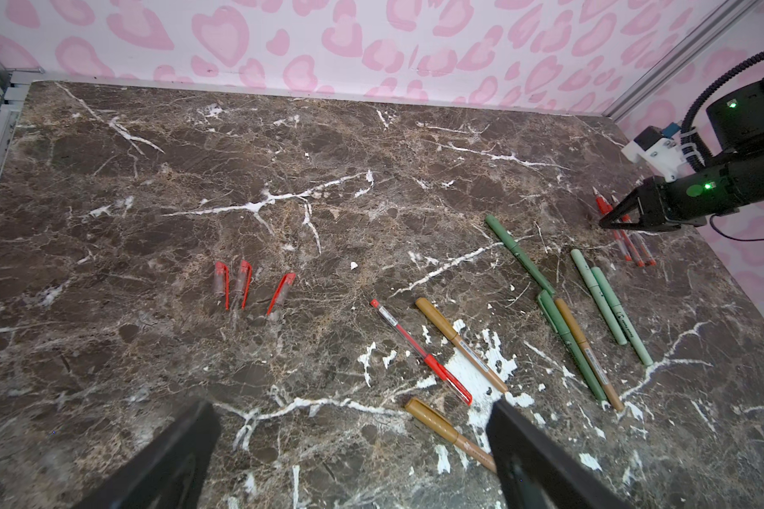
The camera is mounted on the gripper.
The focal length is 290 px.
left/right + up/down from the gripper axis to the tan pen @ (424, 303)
right by 95 mm and down by 121 mm
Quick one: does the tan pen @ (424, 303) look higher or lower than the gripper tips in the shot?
higher
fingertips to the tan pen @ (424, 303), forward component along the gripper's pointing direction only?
approximately 223 mm
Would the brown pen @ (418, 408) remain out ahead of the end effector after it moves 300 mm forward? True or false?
false
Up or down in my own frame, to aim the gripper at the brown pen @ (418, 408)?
down
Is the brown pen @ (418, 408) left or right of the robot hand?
right
